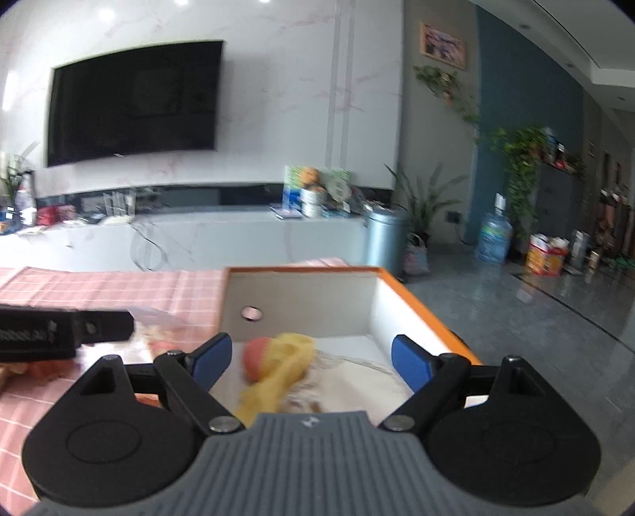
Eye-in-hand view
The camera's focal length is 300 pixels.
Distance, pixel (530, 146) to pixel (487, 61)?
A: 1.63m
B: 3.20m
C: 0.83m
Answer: C
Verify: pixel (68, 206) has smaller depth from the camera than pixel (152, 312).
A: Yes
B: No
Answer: B
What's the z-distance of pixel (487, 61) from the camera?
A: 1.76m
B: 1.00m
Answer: A
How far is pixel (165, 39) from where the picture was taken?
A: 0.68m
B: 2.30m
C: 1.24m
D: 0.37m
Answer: C
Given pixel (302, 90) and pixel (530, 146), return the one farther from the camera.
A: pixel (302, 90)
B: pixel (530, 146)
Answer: B
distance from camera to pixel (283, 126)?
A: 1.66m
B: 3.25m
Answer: A
